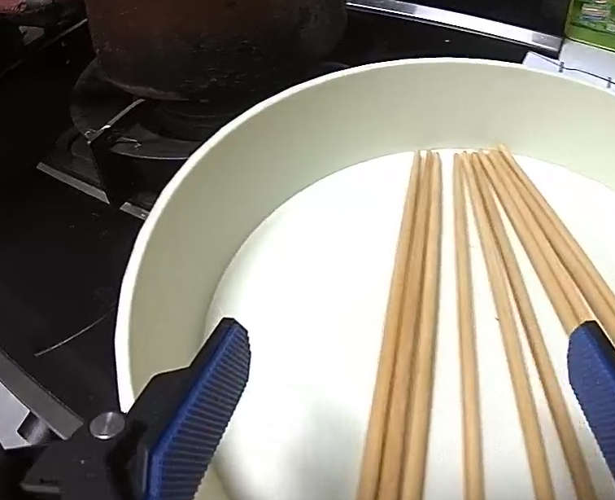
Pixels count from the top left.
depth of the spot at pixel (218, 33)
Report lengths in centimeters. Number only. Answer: 24.3
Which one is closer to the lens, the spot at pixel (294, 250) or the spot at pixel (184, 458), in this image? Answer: spot at pixel (184, 458)
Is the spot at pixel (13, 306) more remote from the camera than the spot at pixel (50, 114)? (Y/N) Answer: N
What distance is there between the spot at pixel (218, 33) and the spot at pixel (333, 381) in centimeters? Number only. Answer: 18.1
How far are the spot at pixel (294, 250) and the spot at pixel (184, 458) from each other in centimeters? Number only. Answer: 16.2
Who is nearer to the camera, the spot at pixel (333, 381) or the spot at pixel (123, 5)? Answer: spot at pixel (333, 381)
